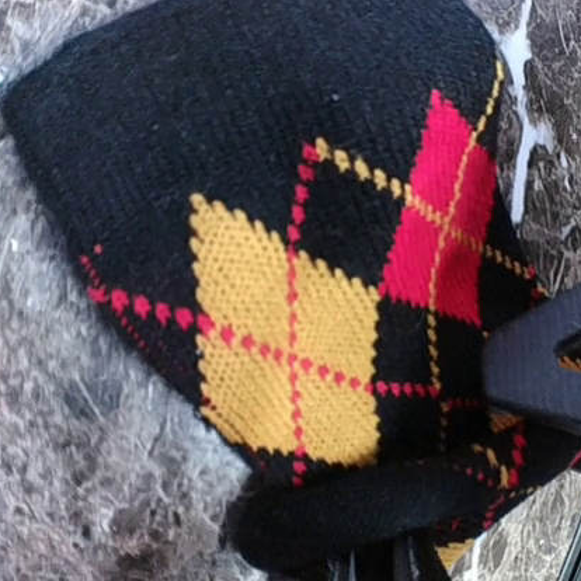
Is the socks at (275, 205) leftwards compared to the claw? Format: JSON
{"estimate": true}

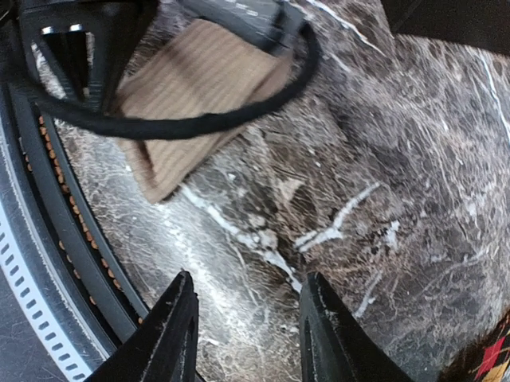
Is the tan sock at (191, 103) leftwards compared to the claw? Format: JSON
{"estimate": true}

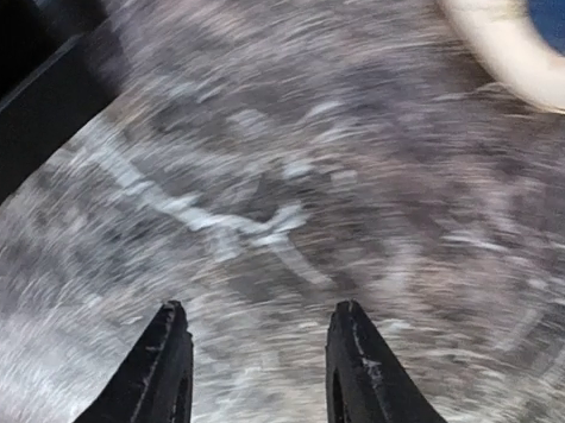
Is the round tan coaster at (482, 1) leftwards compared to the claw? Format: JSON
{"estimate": false}

